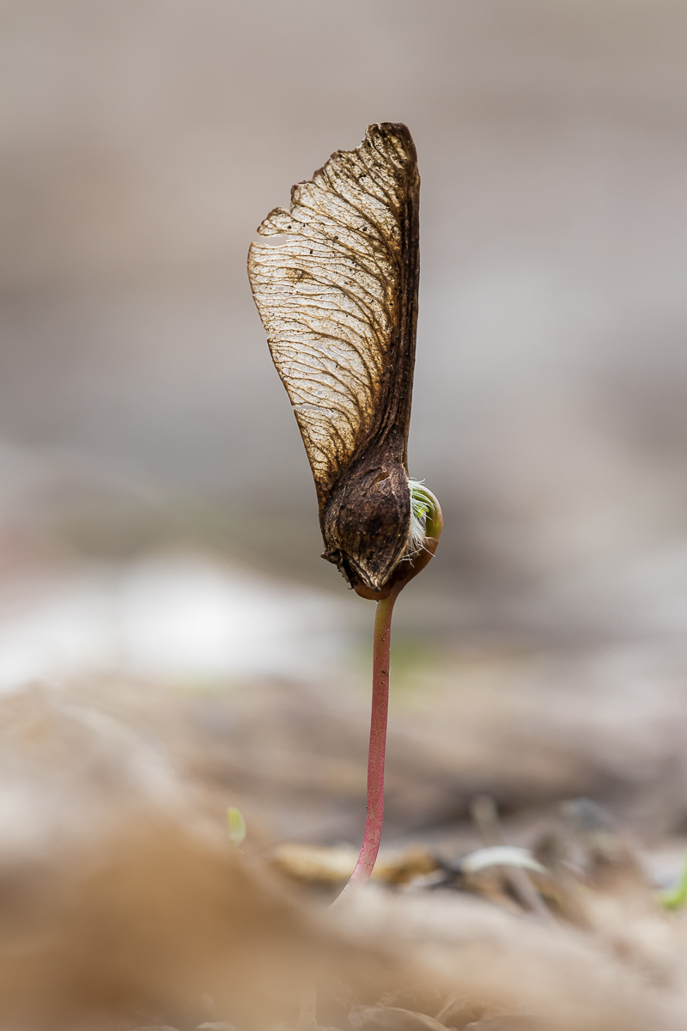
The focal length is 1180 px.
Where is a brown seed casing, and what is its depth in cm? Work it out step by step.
Pixel: (351, 341)
Opposite edges: (343, 151), (360, 584)
Apparent size = √((360 - 343)² + (584 - 151)²) = 433 px
Actual size ≈ 3.3 cm
Depth = focal length × actual size / apparent size = 1180 × 3.3 / 433 = 9.0 cm
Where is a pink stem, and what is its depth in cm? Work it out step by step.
Pixel: (377, 748)
Opposite edges: (361, 885), (392, 591)
Apparent size = √((392 - 361)² + (885 - 591)²) = 296 px
Actual size ≈ 2.3 cm
Depth = focal length × actual size / apparent size = 1180 × 2.3 / 296 = 9.2 cm
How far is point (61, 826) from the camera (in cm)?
5.4
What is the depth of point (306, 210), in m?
0.09
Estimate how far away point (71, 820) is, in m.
0.05
